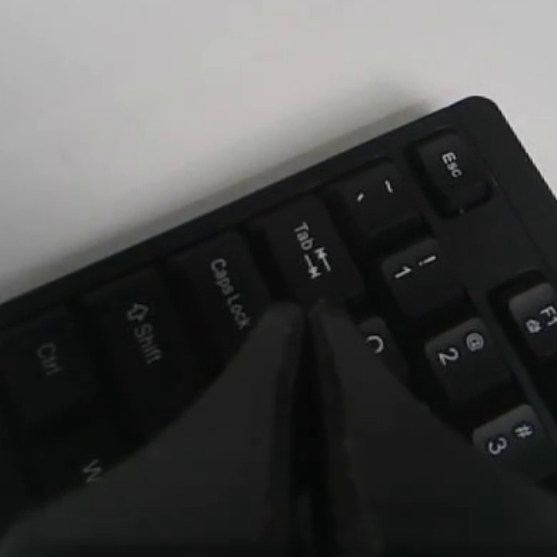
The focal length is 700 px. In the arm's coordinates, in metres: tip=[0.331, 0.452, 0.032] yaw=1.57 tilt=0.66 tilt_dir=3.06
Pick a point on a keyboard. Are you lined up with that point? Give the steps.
Keyboard: at (432, 229)
Spot straight below the gripper: (286, 396)
Offset right in the image ≈ 0.031 m
Offset up in the image ≈ 0.036 m
Image right, in the arm's axes = (cos(yaw), sin(yaw)) = (cos(1.57), sin(1.57)) = (0.001, 1.000)
Image up, in the arm's axes = (-sin(yaw), cos(yaw)) = (-1.000, 0.001)
Move = offset right × image right + offset up × image up = 0.031 × (0.001, 1.000) + 0.036 × (-1.000, 0.001) = (-0.036, 0.031) m
Goal = tip + move = (0.331, 0.452) + (-0.036, 0.031) = (0.295, 0.483) m
Length of the move = √((-0.036)² + 0.031²) = 0.048 m
Lined up (within 0.02 m)? 0.048 ≥ 0.02, so no
